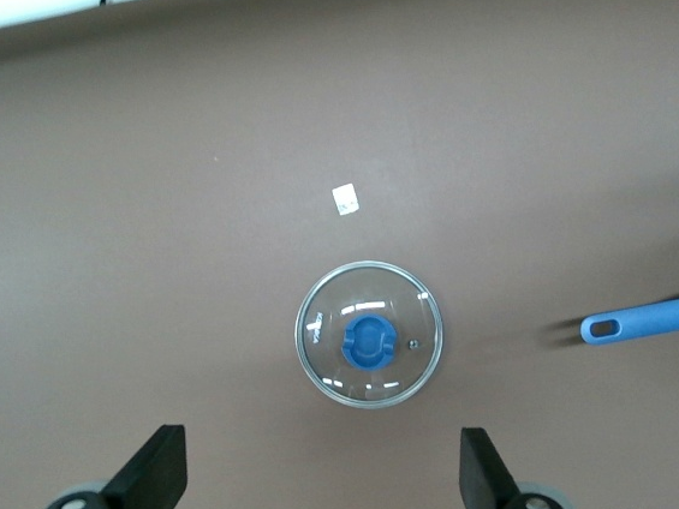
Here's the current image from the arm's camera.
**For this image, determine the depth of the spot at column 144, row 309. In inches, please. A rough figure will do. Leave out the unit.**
22

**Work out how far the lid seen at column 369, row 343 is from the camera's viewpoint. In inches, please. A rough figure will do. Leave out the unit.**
20

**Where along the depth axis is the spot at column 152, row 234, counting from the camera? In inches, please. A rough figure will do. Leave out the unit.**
22

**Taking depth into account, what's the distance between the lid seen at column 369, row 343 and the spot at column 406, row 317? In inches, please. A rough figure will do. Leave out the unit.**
2

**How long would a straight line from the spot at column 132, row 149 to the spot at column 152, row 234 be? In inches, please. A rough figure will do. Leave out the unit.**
4

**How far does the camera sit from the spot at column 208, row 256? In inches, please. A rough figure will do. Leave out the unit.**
22

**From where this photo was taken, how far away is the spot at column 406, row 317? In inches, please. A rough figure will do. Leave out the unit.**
21

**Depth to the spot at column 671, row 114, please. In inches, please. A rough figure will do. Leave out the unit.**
20

